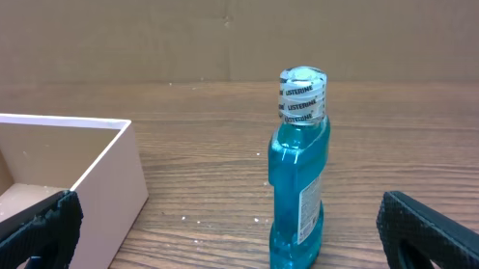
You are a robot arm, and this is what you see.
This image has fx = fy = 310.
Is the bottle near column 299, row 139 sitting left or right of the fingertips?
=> Right
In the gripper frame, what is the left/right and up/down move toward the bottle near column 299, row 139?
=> Right by 0.049 metres, down by 0.042 metres
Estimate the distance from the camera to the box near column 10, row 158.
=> 0.374 metres
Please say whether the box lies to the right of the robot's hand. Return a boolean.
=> False
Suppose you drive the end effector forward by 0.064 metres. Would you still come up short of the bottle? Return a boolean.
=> True
